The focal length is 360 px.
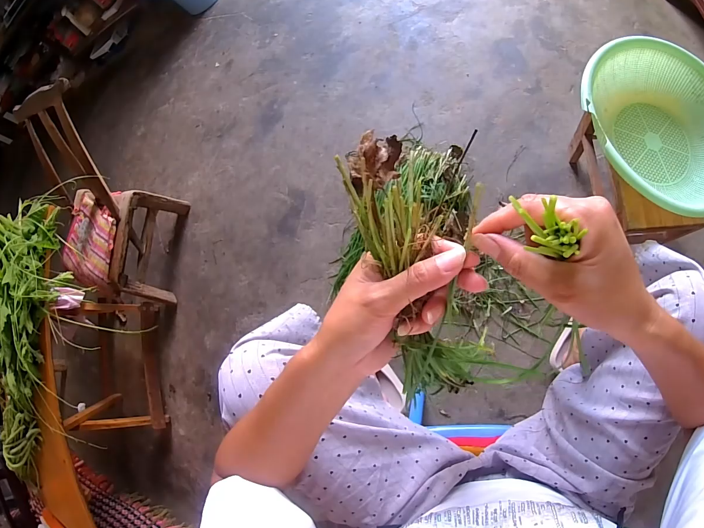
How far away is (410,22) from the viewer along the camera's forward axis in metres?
0.930

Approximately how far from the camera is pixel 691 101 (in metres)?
0.388

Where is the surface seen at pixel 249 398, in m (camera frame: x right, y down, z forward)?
(-0.113, 0.140, 0.354)

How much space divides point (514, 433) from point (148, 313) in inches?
43.15

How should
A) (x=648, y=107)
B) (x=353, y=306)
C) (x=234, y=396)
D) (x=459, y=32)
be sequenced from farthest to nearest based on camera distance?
(x=459, y=32), (x=648, y=107), (x=234, y=396), (x=353, y=306)

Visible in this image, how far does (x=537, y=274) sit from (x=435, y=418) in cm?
72.4

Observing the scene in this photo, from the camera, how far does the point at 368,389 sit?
480 mm

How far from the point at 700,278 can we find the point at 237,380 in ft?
1.693

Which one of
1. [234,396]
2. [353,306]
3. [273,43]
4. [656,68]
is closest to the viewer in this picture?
[353,306]

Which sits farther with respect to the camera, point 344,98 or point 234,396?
point 344,98

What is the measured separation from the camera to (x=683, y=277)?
10.70 inches

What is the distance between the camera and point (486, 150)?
0.821 meters

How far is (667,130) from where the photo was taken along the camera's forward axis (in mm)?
435

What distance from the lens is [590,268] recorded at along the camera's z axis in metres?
0.170

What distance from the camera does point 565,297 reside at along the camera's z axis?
17.8cm

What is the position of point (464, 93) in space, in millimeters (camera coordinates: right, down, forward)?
(285, -456, 856)

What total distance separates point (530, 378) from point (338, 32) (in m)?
1.155

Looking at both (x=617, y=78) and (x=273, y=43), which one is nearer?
(x=617, y=78)

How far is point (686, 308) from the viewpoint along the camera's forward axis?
248mm

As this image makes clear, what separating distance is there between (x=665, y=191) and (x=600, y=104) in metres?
0.190

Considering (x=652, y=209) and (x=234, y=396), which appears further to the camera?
(x=652, y=209)

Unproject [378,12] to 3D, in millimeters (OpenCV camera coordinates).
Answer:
(47, -808, 967)

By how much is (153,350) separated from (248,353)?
2.897 feet
